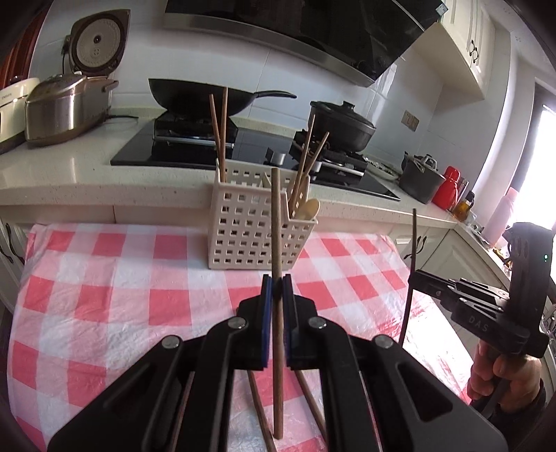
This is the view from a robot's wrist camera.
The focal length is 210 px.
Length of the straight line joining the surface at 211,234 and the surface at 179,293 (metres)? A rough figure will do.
Just about 0.09 metres.
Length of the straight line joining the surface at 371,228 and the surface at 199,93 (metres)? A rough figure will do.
Just about 0.56 metres.
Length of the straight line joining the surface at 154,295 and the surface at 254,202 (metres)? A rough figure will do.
Just about 0.18 metres.
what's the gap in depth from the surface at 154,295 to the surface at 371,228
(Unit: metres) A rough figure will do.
Around 0.32 metres deeper.
